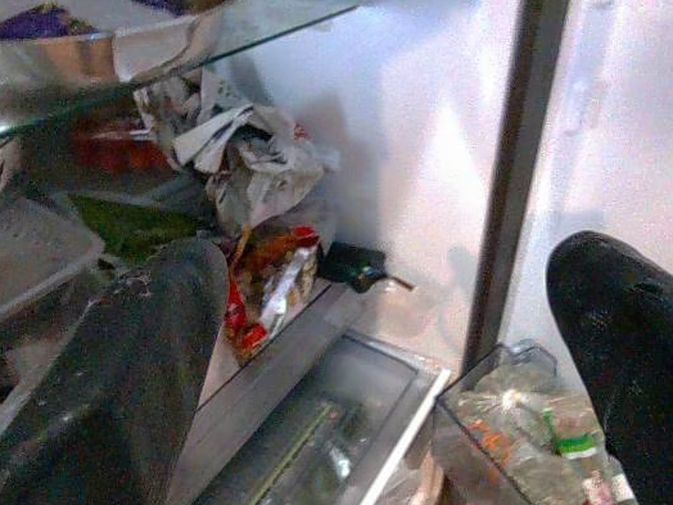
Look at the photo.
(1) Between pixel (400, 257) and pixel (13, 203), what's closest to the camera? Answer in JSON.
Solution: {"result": "pixel (13, 203)"}
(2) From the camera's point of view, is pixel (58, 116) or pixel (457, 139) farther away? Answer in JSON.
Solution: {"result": "pixel (457, 139)"}
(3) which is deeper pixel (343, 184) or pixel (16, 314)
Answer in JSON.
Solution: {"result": "pixel (343, 184)"}
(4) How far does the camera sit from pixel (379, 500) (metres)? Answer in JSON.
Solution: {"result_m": 0.496}
